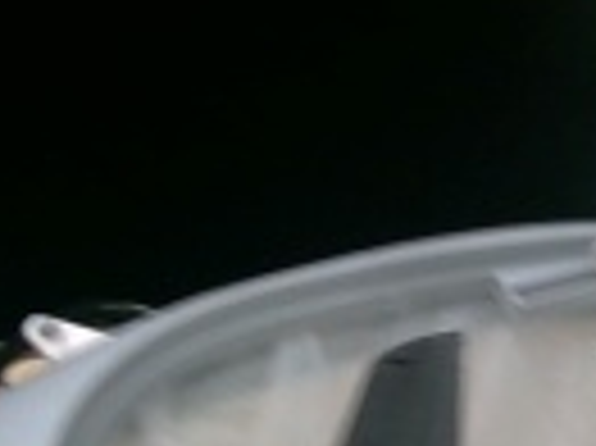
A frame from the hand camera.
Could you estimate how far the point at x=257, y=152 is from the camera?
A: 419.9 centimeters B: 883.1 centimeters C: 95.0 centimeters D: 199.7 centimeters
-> C
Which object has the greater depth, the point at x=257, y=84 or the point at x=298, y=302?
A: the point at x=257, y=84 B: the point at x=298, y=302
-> A
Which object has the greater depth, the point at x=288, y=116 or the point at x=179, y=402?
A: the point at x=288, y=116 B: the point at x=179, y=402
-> A
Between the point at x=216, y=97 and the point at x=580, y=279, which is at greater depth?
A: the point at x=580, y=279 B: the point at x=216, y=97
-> B
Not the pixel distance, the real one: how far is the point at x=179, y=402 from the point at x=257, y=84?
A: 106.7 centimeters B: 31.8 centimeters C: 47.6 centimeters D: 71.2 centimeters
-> D
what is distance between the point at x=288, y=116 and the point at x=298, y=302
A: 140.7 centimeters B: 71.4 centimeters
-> B
